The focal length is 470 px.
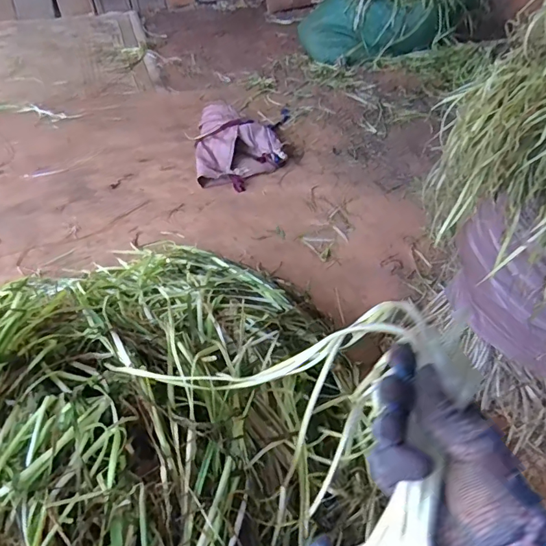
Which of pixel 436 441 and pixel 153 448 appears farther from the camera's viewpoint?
pixel 153 448

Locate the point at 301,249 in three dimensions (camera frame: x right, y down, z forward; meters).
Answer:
(0.074, -0.059, 1.196)

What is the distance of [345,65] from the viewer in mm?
2079

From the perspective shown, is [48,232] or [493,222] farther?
[48,232]

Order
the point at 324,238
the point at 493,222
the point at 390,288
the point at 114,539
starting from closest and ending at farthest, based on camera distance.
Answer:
1. the point at 114,539
2. the point at 493,222
3. the point at 390,288
4. the point at 324,238

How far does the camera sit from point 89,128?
1685 millimetres

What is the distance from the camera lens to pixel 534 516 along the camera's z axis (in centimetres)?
26.1

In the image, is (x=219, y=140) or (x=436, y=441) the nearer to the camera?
(x=436, y=441)

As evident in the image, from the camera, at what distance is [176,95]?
193.7 centimetres

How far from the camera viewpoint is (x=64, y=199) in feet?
4.483

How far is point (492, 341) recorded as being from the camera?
2.912ft

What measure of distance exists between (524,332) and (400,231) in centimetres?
48.8

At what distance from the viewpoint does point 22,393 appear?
519 mm

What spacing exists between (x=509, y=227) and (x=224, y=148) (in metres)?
0.997

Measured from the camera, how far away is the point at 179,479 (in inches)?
19.37

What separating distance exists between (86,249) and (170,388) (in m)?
0.780

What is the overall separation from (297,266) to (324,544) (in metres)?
0.882

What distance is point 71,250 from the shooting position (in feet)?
3.972

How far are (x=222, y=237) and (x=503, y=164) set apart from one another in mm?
763

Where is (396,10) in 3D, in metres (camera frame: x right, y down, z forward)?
(0.536, -1.140, 2.035)

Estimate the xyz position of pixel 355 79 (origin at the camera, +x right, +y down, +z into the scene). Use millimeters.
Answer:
(349, -816, 1979)

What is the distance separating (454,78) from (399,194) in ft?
2.765

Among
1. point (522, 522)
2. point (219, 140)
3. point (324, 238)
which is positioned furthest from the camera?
point (219, 140)
